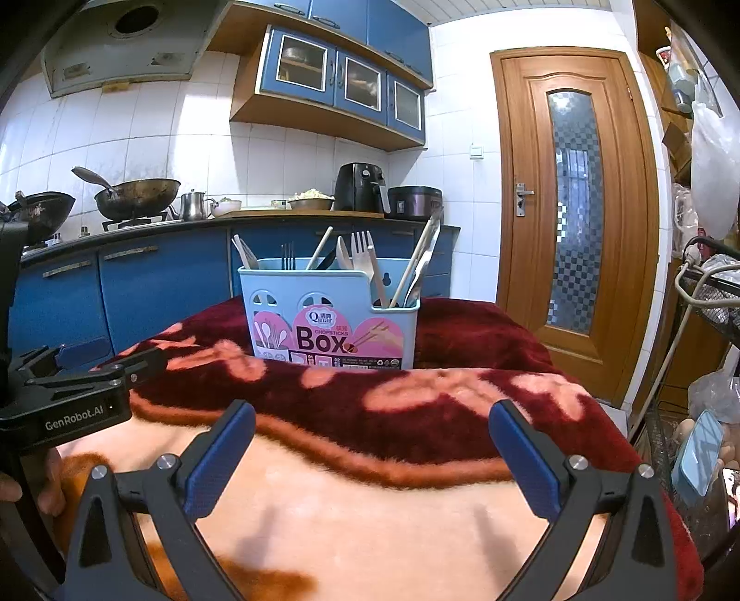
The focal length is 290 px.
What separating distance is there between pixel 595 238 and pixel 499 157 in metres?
0.662

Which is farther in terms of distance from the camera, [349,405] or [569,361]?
[569,361]

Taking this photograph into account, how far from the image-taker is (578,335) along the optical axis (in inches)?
45.50

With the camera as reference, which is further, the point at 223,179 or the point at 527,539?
the point at 223,179

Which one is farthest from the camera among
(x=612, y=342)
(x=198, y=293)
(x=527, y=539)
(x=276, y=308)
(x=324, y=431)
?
(x=612, y=342)

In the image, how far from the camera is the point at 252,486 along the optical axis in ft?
0.441

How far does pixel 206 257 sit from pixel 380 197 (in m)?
0.842

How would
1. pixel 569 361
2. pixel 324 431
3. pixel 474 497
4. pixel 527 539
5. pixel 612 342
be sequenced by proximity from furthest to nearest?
pixel 569 361, pixel 612 342, pixel 324 431, pixel 474 497, pixel 527 539

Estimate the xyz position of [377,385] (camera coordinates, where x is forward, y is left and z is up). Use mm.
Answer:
(253, -6, -58)

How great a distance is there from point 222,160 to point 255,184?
210mm

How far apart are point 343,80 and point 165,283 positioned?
1172mm

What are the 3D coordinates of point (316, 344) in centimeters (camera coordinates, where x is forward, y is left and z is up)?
(28.7, 5.6, -2.4)

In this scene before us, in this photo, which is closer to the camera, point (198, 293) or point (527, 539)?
point (527, 539)

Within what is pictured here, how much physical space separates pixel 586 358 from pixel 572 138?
1.130 metres

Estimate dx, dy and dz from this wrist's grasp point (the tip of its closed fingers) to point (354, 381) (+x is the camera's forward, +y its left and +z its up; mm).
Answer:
(131, 16, -20)

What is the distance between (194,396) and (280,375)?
3.43 inches

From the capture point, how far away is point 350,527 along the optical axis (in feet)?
0.375

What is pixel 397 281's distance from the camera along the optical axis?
313mm

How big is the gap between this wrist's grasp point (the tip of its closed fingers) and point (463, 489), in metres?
0.080

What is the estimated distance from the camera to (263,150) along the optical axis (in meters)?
1.121

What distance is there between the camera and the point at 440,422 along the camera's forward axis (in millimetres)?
199

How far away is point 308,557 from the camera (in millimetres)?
94

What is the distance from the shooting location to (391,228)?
1.152 metres

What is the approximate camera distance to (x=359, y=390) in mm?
243

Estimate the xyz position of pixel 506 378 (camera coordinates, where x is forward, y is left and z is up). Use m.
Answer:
(0.248, -0.131, -0.055)

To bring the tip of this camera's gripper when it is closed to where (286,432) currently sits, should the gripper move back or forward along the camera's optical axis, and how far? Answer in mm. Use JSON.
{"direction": "forward", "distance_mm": 56}

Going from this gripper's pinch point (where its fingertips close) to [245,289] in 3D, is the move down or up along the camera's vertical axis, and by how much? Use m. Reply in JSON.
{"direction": "up", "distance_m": 0.070}
